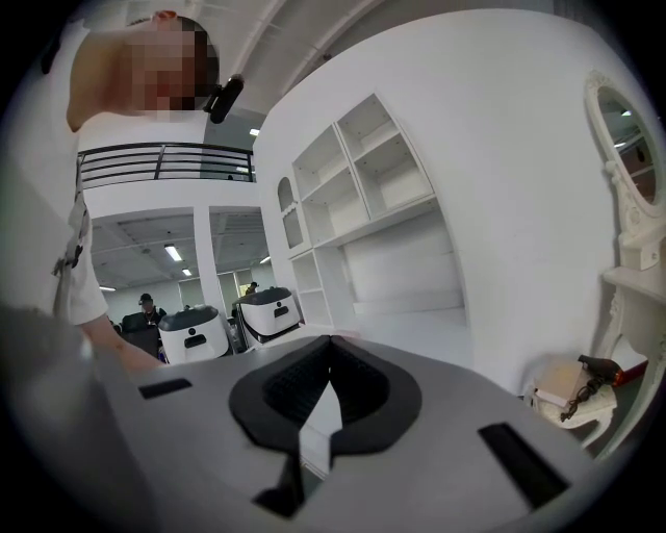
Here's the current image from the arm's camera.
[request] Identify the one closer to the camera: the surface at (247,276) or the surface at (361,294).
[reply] The surface at (361,294)
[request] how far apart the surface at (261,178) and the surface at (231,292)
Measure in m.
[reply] 4.93 m
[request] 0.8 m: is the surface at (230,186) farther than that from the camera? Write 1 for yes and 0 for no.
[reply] 1
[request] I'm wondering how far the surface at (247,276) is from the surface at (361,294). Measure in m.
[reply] 5.84 m
